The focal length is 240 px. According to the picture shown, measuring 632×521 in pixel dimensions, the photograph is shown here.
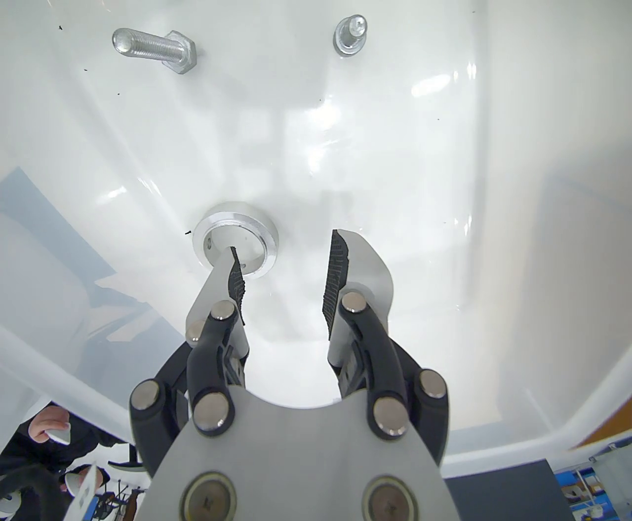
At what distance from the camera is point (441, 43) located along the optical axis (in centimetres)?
9.1

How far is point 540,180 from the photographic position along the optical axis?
123mm

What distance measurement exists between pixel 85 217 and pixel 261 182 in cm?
11.6

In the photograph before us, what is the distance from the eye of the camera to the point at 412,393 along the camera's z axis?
0.066m

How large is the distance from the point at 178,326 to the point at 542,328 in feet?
1.052

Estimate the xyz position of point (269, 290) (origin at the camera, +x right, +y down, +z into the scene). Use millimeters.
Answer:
(-26, 28, 178)

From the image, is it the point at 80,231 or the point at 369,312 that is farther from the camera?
the point at 80,231

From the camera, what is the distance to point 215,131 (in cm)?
11.5

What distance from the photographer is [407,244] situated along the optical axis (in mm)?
151

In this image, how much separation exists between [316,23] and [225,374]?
132 mm

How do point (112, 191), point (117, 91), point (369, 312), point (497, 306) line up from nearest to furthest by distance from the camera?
point (369, 312), point (117, 91), point (112, 191), point (497, 306)

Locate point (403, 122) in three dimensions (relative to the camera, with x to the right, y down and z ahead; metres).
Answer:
(0.048, -0.063, 0.110)

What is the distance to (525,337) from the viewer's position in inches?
7.90

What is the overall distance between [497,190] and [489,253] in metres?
0.046

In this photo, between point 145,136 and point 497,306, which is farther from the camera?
point 497,306

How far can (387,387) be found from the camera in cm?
6.3

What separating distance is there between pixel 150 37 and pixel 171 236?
0.104m

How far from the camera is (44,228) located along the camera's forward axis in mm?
153

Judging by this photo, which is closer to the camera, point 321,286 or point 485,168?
point 485,168

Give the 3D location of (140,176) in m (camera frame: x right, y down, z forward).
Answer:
(-0.090, -0.043, 0.129)

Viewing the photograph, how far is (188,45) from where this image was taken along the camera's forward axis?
0.092 metres

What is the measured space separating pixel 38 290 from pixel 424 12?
332 millimetres

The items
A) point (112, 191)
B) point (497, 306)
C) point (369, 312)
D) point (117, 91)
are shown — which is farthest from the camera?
point (497, 306)
